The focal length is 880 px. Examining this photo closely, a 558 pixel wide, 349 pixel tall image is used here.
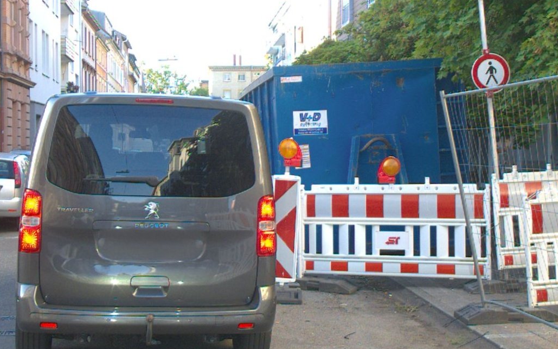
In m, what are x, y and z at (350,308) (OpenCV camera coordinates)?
(0.75, 1.34, 9.30)

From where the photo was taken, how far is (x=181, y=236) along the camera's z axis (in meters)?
5.85

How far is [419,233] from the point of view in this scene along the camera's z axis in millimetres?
11366

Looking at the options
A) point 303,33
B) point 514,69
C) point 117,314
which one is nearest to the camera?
point 117,314

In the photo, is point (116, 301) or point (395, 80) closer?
point (116, 301)

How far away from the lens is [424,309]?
352 inches

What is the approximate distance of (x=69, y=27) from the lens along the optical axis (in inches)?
2071

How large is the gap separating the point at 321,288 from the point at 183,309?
406 centimetres

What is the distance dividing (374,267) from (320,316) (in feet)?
5.58

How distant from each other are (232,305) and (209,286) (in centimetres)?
23

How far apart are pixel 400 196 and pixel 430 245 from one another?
2.04 meters

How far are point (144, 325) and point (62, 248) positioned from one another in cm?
72

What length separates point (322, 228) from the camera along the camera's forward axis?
11332mm

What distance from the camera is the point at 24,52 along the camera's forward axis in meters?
35.9

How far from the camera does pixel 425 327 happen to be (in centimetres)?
808

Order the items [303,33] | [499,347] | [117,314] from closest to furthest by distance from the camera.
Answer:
[117,314]
[499,347]
[303,33]

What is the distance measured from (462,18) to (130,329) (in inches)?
239

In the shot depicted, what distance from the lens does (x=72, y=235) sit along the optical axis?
224 inches

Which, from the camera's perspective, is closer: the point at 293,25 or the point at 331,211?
the point at 331,211

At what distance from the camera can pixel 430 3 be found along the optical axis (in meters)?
13.1

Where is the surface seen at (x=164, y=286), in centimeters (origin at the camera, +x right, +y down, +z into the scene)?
(-75, 70, 575)

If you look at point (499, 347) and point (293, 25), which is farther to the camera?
point (293, 25)

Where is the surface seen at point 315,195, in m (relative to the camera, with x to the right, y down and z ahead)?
(0.42, 0.23, 10.06)
